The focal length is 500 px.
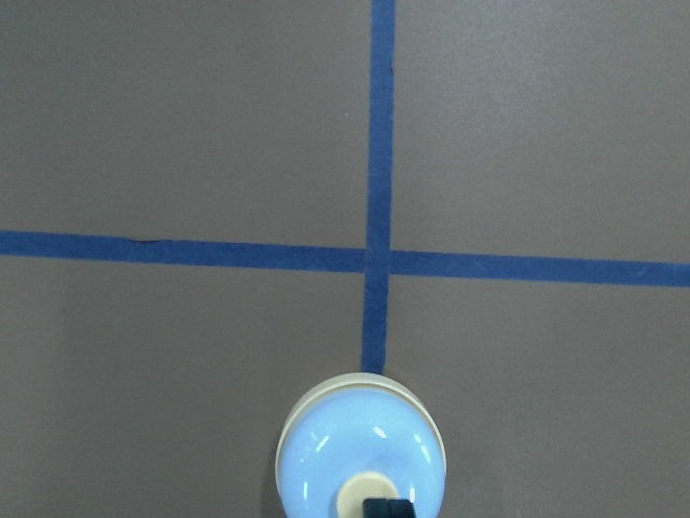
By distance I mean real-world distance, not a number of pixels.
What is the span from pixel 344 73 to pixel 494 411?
149 mm

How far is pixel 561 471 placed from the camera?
199 mm

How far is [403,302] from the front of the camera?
200 mm

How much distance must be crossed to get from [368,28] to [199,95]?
7.4 cm

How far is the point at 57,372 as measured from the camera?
0.195 metres

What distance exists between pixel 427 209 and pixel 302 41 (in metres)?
0.085

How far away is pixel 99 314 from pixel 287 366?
0.251ft

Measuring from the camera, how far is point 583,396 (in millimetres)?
200

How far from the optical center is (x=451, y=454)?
198mm

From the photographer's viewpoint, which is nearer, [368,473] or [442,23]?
[368,473]

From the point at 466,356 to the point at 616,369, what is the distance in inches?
2.41

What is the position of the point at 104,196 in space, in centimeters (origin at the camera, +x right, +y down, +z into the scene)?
(-9.5, -2.4, 19.8)

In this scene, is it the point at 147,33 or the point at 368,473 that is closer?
the point at 368,473

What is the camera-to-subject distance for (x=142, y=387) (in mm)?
195

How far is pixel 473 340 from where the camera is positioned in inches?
7.88

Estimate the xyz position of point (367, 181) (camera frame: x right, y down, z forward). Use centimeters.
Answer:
(1.0, -3.1, 20.2)

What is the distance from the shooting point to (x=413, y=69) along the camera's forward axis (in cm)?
20.4

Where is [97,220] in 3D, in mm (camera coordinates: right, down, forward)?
(-97, -15, 198)

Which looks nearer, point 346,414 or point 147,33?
point 346,414

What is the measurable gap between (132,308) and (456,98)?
0.155m

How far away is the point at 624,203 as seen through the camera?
0.204 metres
